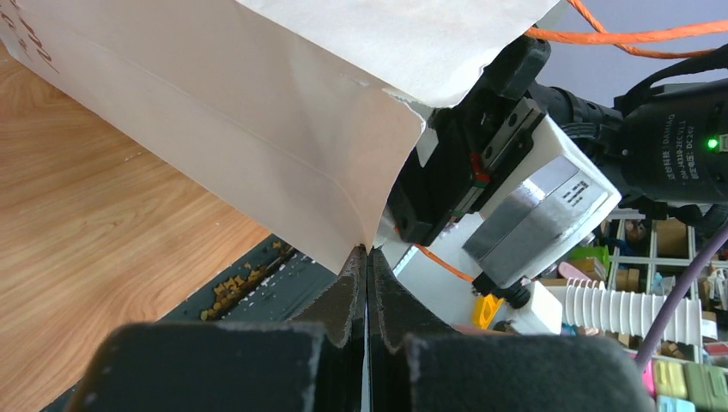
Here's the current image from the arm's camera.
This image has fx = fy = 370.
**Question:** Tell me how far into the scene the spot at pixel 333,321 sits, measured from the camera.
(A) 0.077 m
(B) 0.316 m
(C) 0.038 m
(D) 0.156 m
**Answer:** A

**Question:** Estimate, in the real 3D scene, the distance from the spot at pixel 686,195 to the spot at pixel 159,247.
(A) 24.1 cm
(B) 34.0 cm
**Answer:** B

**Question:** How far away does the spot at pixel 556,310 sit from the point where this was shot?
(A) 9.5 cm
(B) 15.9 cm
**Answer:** B

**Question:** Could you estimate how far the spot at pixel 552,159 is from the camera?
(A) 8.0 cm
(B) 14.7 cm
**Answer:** B

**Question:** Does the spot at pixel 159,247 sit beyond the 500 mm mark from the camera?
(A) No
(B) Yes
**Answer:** A

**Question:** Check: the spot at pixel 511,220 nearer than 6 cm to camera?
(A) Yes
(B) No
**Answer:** B

